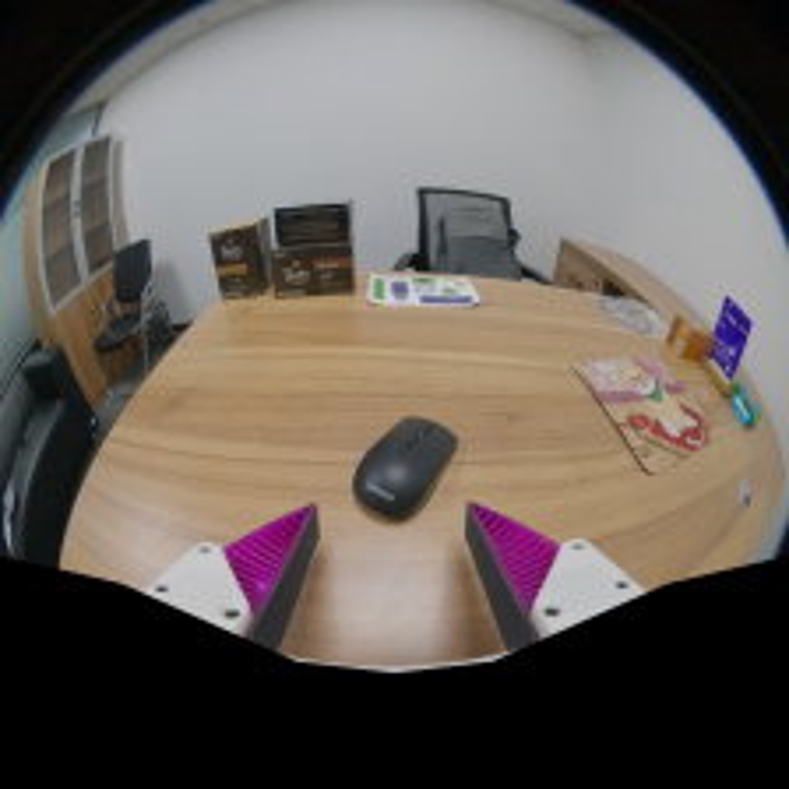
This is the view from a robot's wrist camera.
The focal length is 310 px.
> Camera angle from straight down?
roughly 47 deg
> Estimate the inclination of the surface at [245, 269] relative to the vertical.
roughly 0 deg
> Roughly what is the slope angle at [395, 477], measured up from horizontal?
roughly 10 deg
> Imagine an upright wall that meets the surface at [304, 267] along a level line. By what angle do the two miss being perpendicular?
roughly 86 deg
